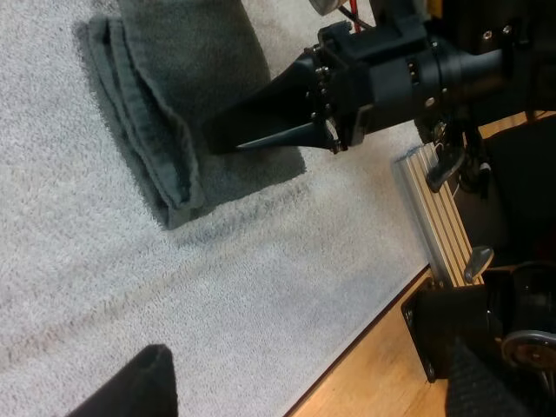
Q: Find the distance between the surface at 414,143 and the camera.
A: 25.7in
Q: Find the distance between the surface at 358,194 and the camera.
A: 21.8in
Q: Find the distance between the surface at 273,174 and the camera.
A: 17.5in
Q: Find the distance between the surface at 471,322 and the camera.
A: 19.6in
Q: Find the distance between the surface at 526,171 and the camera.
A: 48.3in
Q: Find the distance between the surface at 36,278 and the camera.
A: 11.7in
